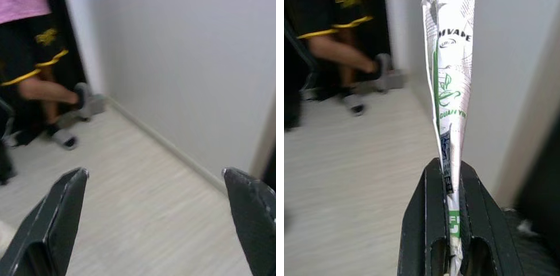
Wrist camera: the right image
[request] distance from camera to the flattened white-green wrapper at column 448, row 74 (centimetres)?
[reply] 9.6 centimetres
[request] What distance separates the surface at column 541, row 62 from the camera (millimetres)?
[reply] 495 millimetres
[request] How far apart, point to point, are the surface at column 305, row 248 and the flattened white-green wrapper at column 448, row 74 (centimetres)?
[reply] 100.2 centimetres
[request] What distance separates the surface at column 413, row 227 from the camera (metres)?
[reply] 0.068 metres
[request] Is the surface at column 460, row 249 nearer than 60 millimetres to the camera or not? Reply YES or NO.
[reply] NO
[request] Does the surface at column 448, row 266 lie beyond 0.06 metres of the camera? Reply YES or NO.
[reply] YES
